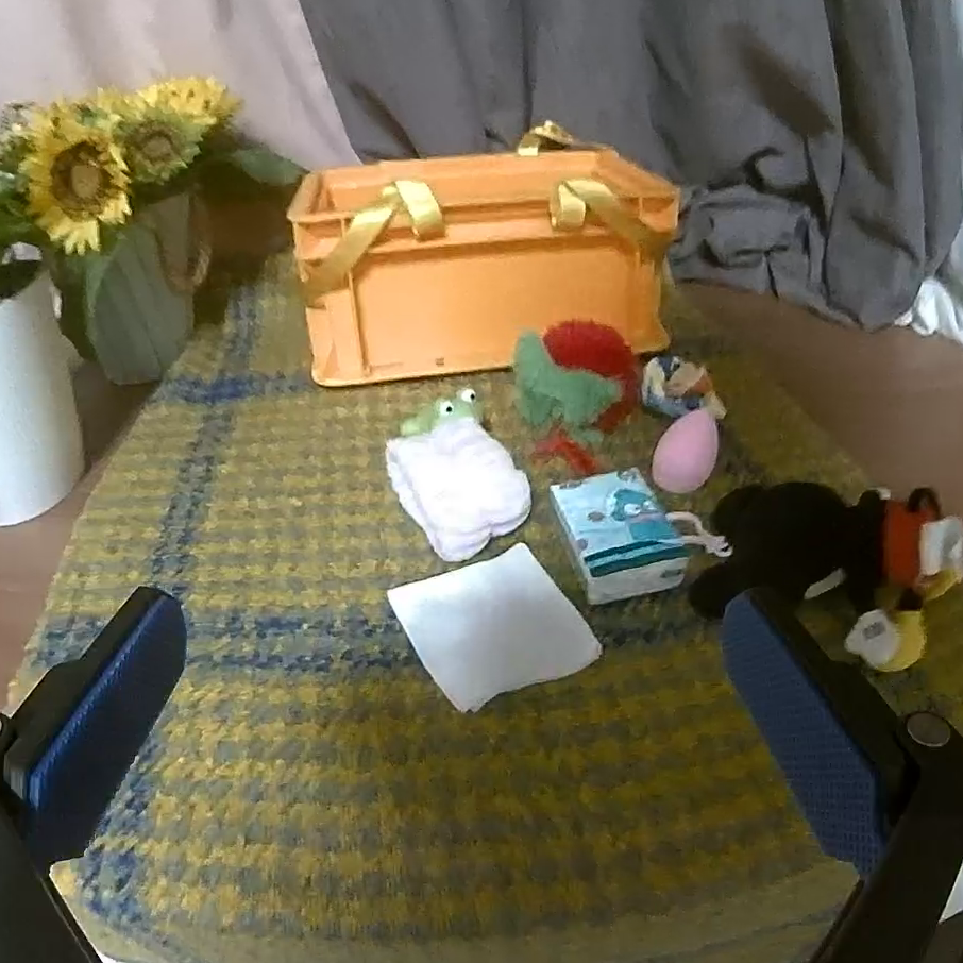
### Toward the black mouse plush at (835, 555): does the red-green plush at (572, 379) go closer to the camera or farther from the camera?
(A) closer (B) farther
A

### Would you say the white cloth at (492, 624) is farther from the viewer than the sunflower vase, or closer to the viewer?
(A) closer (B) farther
A

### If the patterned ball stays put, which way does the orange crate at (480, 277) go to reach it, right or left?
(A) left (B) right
B

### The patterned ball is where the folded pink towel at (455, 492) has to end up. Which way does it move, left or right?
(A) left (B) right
B

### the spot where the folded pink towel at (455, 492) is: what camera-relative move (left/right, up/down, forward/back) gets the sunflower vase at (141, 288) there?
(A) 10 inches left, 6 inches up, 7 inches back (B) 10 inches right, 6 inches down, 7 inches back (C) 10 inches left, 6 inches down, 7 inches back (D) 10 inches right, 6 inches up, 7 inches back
B

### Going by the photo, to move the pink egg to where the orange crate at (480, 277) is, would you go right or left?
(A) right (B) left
B

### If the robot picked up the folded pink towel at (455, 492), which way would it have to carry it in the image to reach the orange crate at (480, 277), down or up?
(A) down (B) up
B

